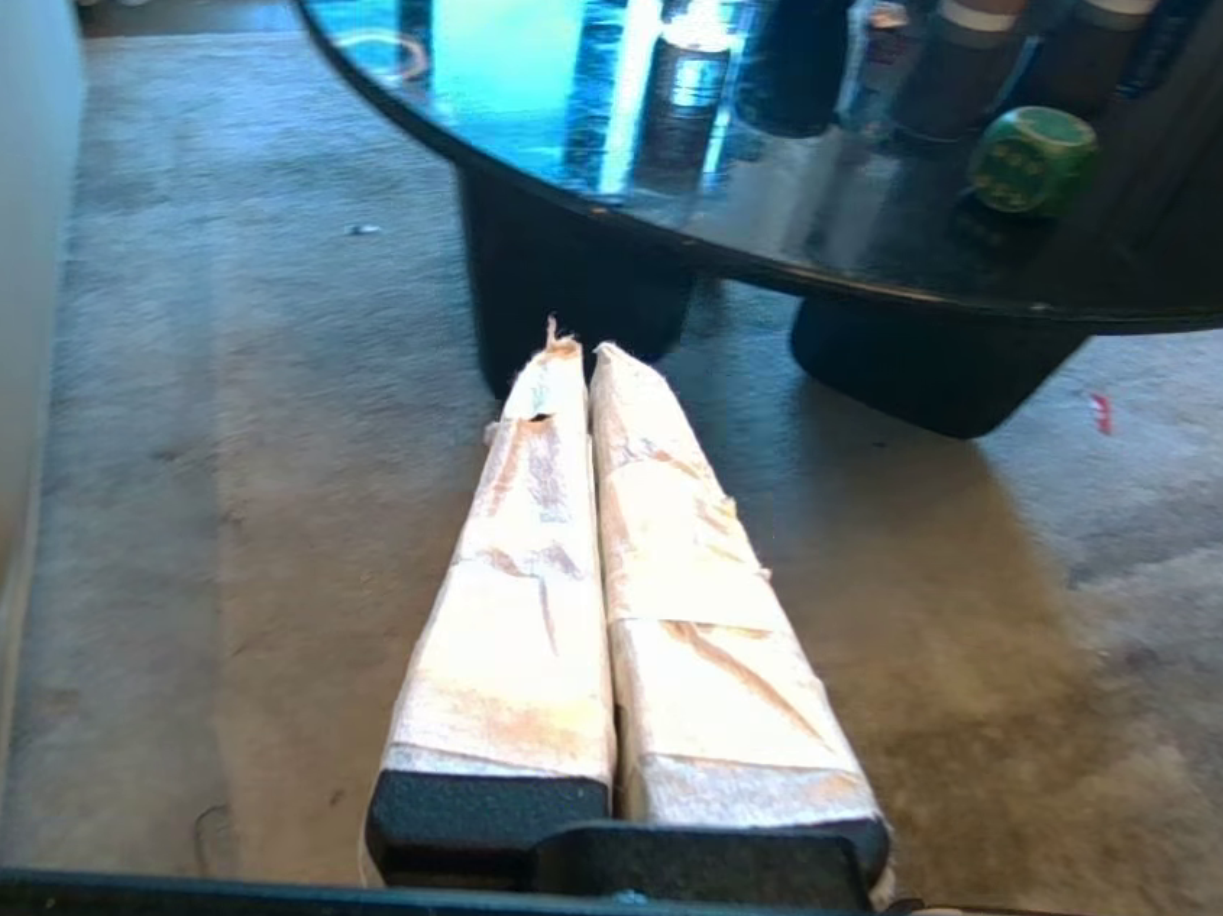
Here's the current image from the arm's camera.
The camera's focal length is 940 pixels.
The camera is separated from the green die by 21.7 inches.
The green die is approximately 2.4 inches in width.
